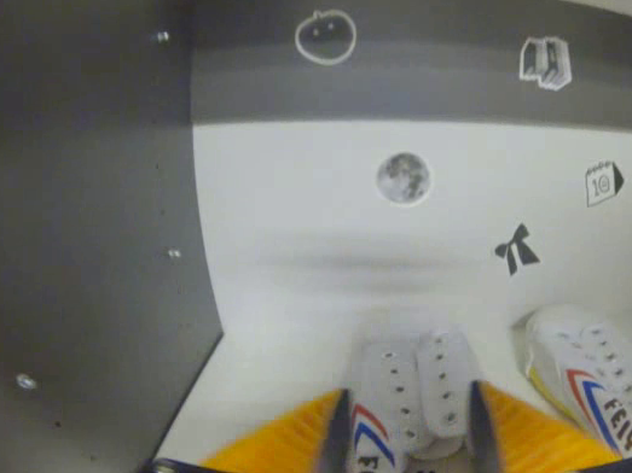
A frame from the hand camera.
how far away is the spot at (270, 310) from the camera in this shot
33.8 cm
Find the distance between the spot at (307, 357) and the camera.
30.4 cm
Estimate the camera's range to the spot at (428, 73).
23.6 cm
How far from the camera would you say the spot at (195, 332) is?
29.0 cm
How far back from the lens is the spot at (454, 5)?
21.1 cm
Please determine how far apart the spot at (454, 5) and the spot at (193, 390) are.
37.2 cm
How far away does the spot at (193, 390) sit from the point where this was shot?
26.5 cm
